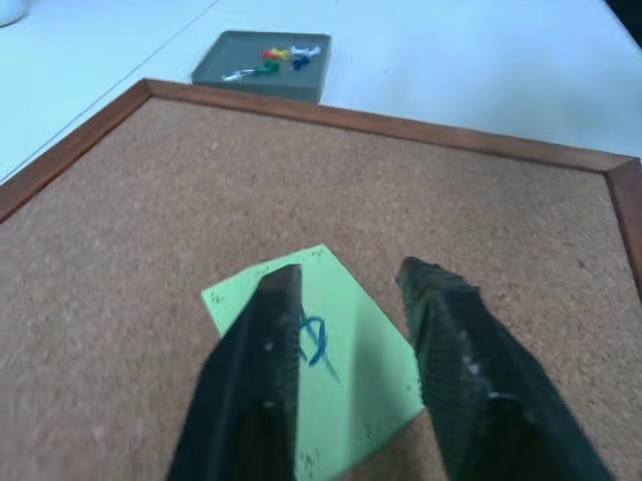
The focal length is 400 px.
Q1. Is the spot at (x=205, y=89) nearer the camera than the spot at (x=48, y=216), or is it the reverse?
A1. I'd say the spot at (x=48, y=216).

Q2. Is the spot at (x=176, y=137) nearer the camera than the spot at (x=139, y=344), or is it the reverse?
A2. I'd say the spot at (x=139, y=344).

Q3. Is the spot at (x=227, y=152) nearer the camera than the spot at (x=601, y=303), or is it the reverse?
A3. I'd say the spot at (x=601, y=303).

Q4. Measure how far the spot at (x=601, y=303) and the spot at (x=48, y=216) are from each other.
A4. They're about 0.230 m apart.

